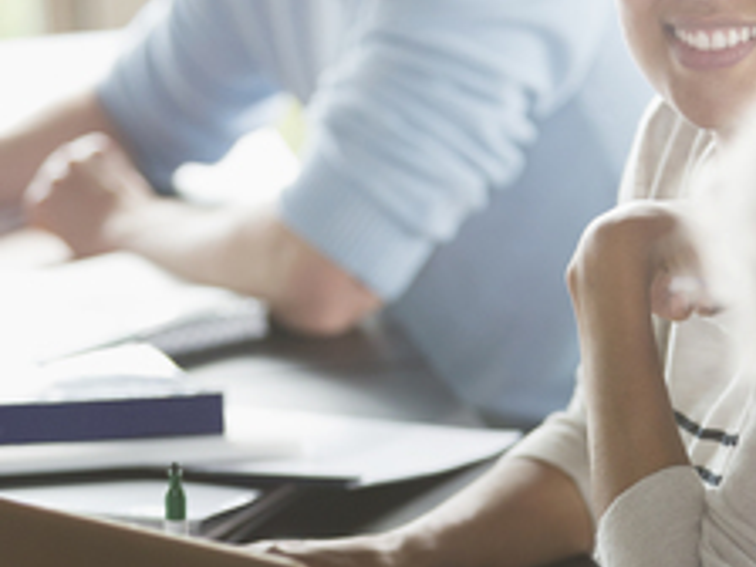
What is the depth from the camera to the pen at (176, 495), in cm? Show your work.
Edge pixels: (174, 463), (177, 534)
Real span across the line of sight ~ 4.0 cm
Span in the image = sqrt((177 - 174)**2 + (534 - 463)**2) = 71 px
Focal length ~ 3490 px
Distance = focal length * real span / span in the image = 3490 * 4.0 / 71 = 196.6 cm
